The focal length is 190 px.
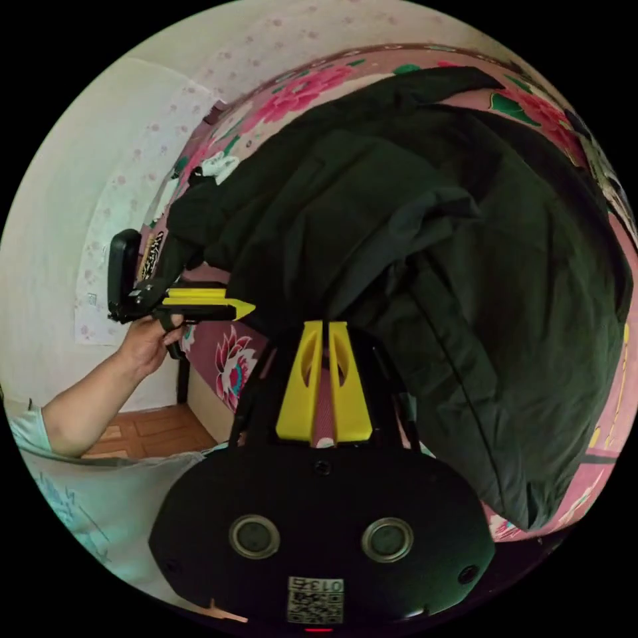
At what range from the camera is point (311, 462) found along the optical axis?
4.6cm

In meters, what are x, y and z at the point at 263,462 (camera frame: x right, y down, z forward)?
(-0.017, 0.042, 0.045)

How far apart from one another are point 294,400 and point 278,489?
0.116ft

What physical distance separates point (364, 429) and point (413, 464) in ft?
0.071

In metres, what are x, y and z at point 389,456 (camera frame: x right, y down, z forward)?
(0.021, 0.041, 0.046)

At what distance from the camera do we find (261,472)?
42mm

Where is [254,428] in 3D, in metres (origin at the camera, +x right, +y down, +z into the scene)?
(-0.024, 0.039, 0.061)

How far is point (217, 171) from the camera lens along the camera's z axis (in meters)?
0.422

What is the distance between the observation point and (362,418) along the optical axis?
0.064 m

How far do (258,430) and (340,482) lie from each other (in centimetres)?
3.5

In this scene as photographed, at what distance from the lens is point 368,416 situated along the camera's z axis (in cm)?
6.5

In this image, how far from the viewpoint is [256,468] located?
1.71 inches

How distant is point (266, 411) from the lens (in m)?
0.067

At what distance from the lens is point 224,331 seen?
0.379 m

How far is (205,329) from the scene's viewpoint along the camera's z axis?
16.67 inches
